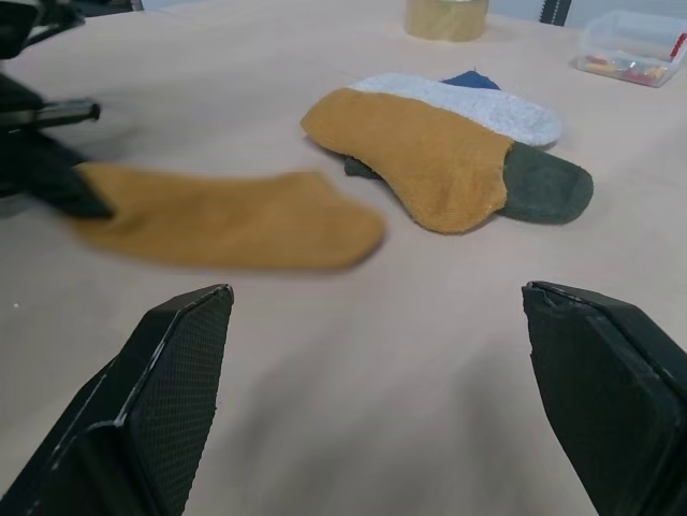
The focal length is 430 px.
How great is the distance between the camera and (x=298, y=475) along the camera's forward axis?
0.442 ft

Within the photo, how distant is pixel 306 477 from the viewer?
134 millimetres

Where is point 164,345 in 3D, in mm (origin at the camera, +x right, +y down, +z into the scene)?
(-28, 14, 67)

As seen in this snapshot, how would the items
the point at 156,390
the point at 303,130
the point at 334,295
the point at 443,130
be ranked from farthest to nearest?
the point at 303,130 > the point at 443,130 > the point at 334,295 > the point at 156,390

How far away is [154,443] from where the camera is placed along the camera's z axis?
62 mm

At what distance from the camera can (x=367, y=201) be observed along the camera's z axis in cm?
25.6

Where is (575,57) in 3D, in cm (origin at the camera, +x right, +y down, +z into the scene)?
(27.9, -23.7, 49.4)

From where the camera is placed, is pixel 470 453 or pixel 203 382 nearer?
pixel 203 382

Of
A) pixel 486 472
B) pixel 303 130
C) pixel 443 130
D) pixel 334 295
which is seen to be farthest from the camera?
pixel 303 130

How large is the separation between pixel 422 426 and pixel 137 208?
0.175 meters

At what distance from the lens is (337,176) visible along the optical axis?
0.277 metres

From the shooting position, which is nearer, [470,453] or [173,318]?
[173,318]

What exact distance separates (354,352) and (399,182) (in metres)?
0.119

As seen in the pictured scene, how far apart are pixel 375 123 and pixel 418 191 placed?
2.58 inches

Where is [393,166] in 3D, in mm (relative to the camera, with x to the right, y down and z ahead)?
(33, -56, 257)

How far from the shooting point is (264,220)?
22.2cm

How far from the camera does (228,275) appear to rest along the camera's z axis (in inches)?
8.03

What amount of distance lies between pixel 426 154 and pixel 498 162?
42 millimetres

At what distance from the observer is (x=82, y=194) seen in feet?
0.712

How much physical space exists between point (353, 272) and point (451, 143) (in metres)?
0.111

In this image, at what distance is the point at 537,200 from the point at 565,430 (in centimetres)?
19.4

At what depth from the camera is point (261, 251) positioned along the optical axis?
20.9 cm

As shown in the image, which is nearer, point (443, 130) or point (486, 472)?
point (486, 472)
